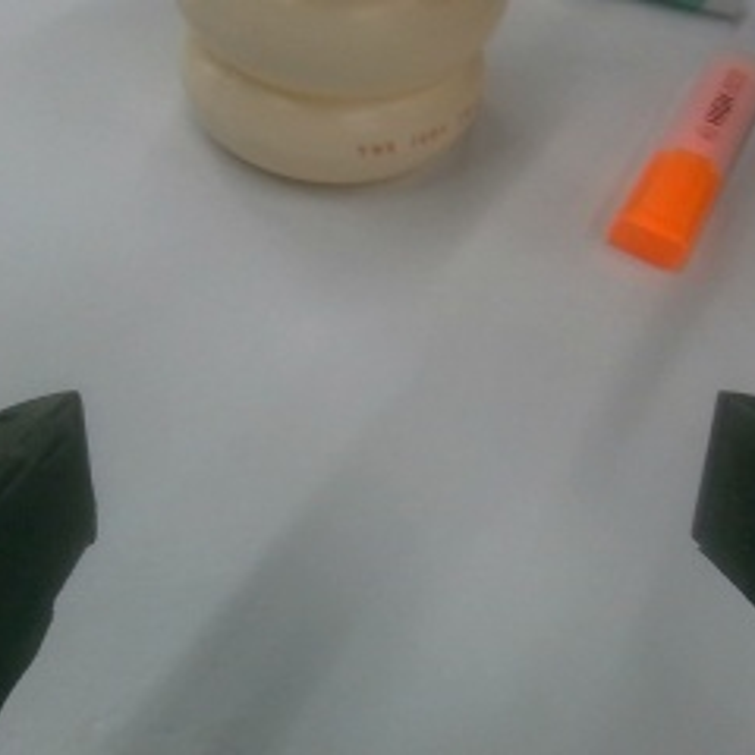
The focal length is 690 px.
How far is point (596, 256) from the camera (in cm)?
21.8
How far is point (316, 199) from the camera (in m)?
0.223
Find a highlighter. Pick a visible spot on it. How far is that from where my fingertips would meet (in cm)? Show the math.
Where the fingertips would meet: pixel (382, 423), depth ≈ 11.4 cm
Highlighter: pixel (659, 218), depth ≈ 21.0 cm
Forward = object depth − fingertip depth = 21.0 − 11.4 = 9.6 cm
Right of the fingertips ≈ 9.4 cm
Down from the fingertips ≈ -5.7 cm
Distance = √(forward² + right² + down²) = √(9.6² + 9.4² + (-5.7)²) = 14.6 cm
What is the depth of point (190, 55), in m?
0.214
